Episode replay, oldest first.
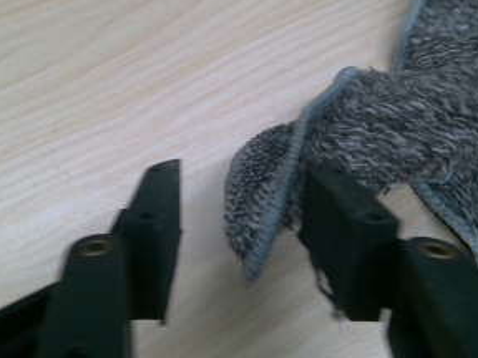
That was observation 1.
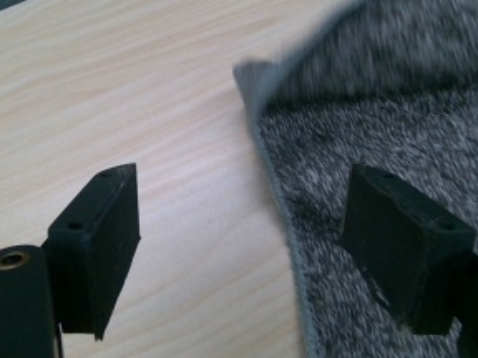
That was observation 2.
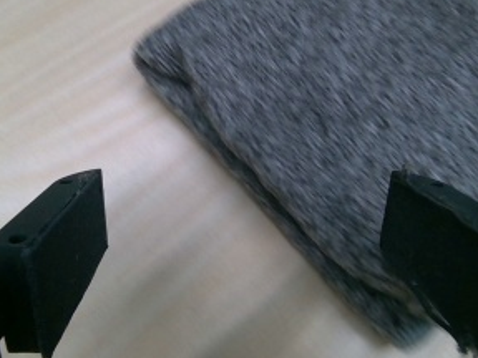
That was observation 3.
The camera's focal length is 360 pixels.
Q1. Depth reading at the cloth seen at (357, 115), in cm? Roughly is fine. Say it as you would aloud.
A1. Fourteen centimetres.

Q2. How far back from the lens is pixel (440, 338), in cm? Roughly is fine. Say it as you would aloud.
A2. Thirteen centimetres.

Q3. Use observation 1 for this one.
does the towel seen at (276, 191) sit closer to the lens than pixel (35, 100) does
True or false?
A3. True.

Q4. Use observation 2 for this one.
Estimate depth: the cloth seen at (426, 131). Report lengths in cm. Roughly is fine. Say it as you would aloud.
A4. Twenty centimetres.

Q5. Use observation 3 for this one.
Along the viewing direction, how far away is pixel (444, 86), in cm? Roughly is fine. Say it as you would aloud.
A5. Fifteen centimetres.

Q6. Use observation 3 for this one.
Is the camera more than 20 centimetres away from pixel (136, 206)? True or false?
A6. False.

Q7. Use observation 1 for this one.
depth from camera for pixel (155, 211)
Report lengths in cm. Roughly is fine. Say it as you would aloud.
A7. Eight centimetres.

